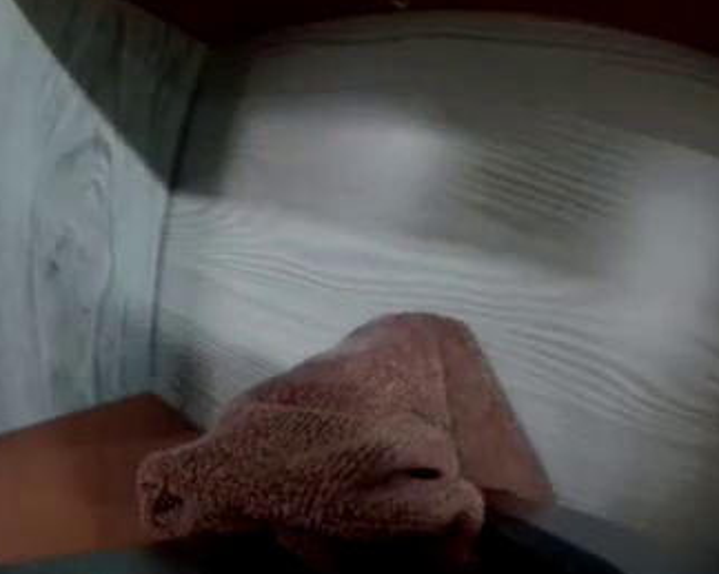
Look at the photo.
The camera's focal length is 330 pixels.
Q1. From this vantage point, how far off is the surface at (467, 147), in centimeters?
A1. Around 10.0 cm

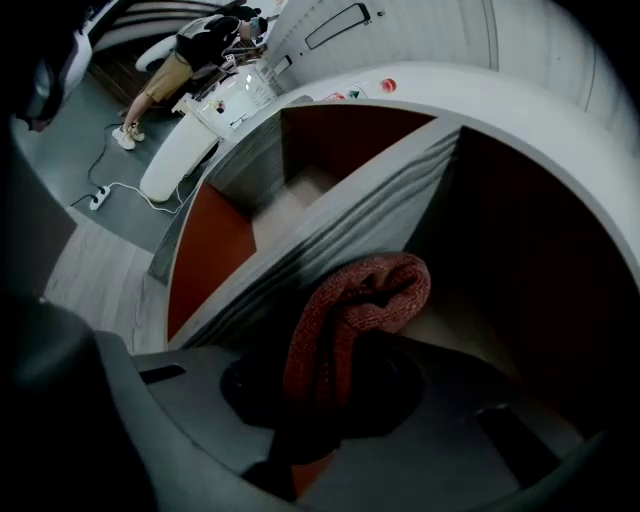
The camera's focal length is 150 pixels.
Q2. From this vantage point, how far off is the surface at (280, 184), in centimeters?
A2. Around 33.1 cm

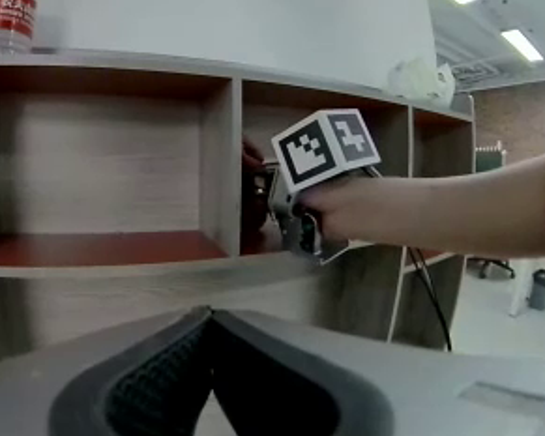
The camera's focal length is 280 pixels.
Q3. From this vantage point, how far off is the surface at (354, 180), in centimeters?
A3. Around 29.6 cm

